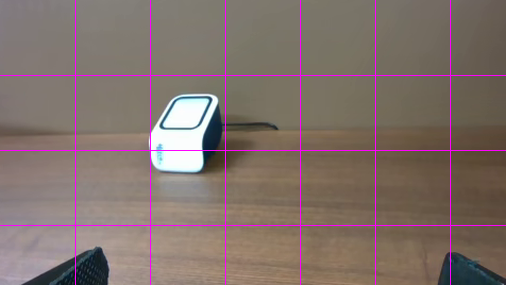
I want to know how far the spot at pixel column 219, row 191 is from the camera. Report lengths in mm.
477

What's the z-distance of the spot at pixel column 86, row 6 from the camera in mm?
616

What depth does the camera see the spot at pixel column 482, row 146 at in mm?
496

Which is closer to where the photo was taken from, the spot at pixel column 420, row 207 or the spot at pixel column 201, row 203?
spot at pixel column 420, row 207

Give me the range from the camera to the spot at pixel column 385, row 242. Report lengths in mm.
350

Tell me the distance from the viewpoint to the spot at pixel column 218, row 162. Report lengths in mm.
560

